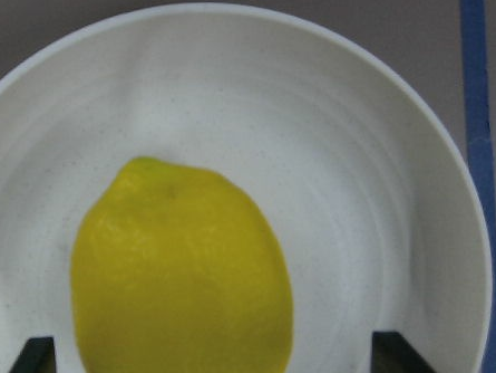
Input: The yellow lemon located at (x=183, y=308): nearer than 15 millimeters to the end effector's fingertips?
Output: No.
